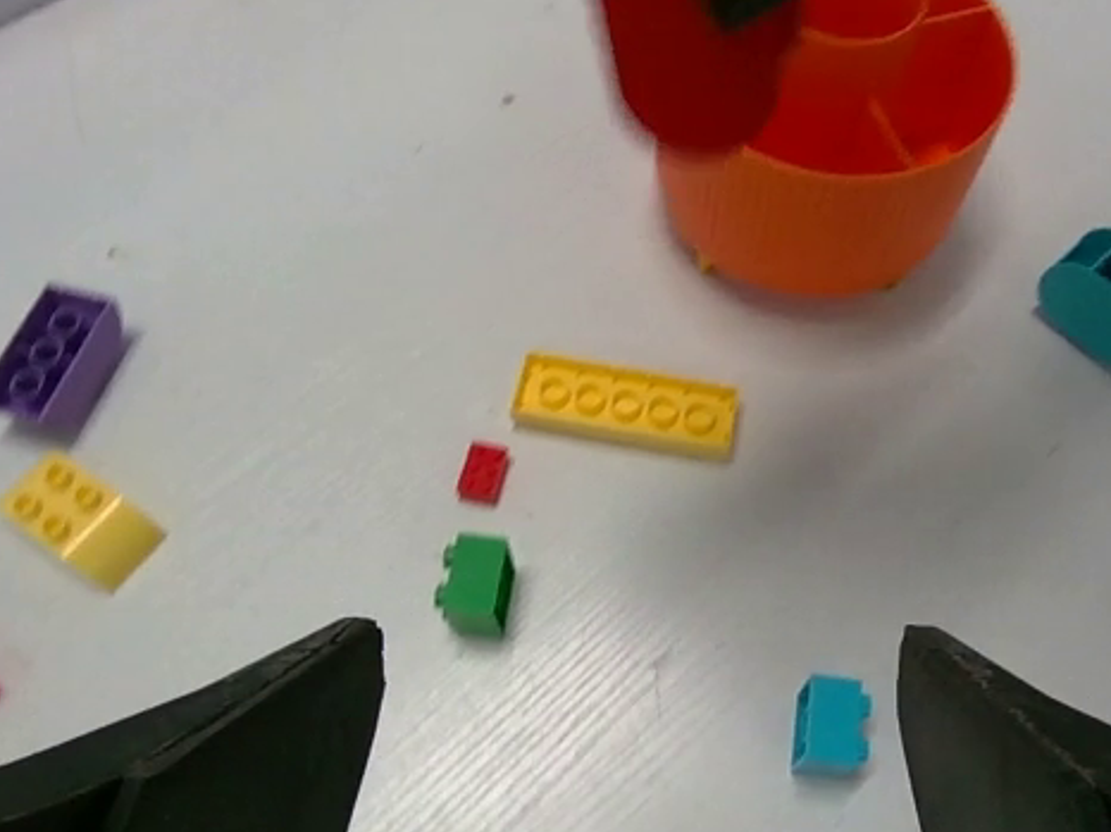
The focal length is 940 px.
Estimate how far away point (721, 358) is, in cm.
42.9
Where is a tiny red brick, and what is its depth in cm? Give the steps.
Location: (487, 461)
Endpoints: (475, 500), (492, 443)
Span in pixels = √((492 - 475)² + (500 - 443)²) = 59 px
Physical span ≈ 2.6 cm
Distance from the camera = focal length × physical span / span in pixels = 940 × 2.6 / 59 = 41.4 cm
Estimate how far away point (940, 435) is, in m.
0.418
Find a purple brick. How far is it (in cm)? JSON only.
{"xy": [58, 361], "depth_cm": 39.1}
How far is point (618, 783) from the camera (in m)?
0.353
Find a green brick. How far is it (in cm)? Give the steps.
Location: (473, 597)
Endpoints: (465, 635), (485, 537)
Span in pixels = √((485 - 465)² + (635 - 537)²) = 100 px
Physical span ≈ 3.9 cm
Distance from the camera = focal length × physical span / span in pixels = 940 × 3.9 / 100 = 36.7 cm
